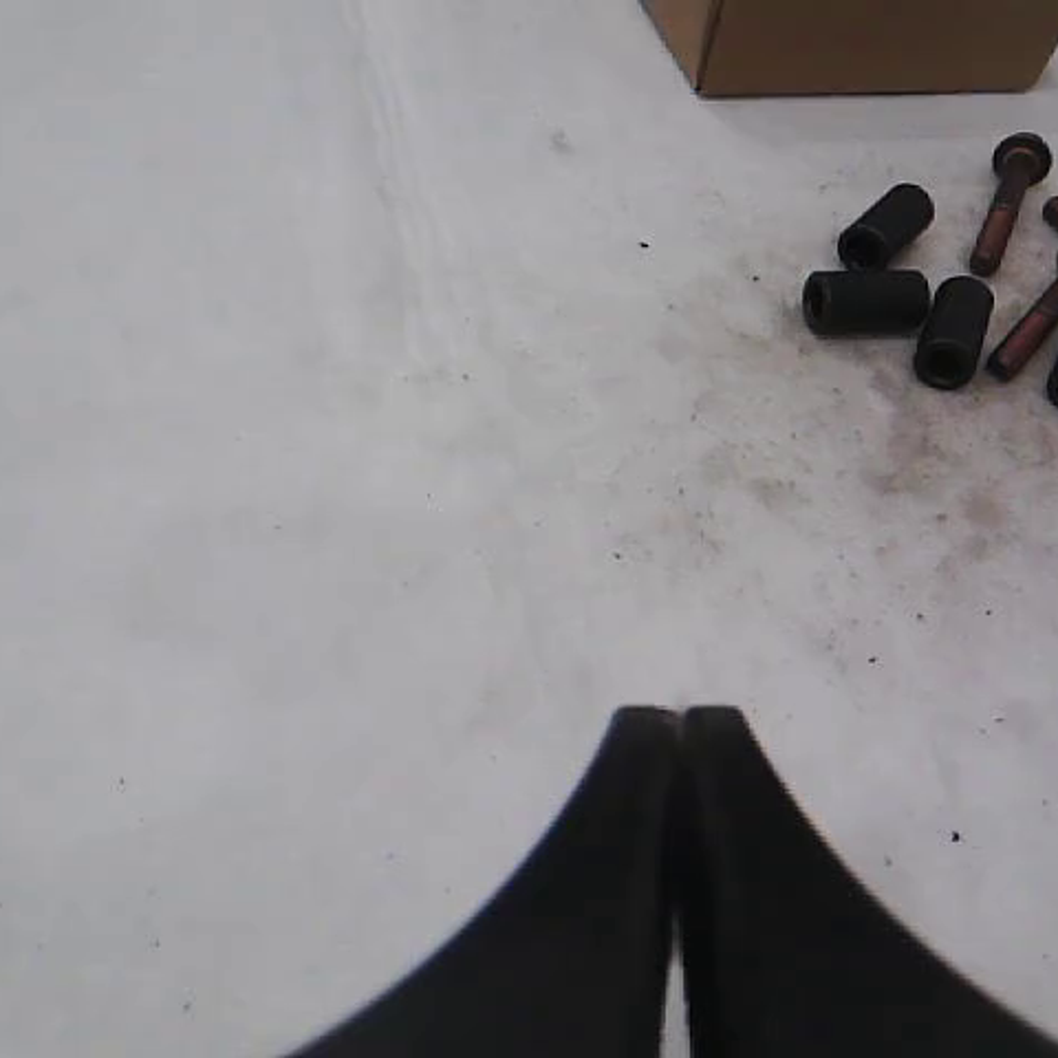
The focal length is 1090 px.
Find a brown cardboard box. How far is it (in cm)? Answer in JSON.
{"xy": [735, 45], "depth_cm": 38.1}
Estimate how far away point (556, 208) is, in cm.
33.3
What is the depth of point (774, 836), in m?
0.088
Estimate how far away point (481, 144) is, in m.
0.347
